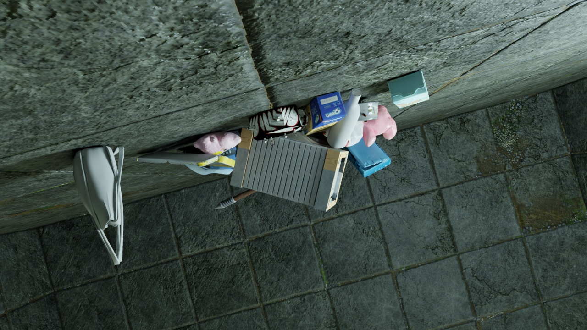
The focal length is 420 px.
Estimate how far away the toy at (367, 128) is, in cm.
116.8
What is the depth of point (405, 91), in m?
0.93
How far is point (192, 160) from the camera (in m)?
0.96
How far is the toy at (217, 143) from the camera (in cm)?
97.2
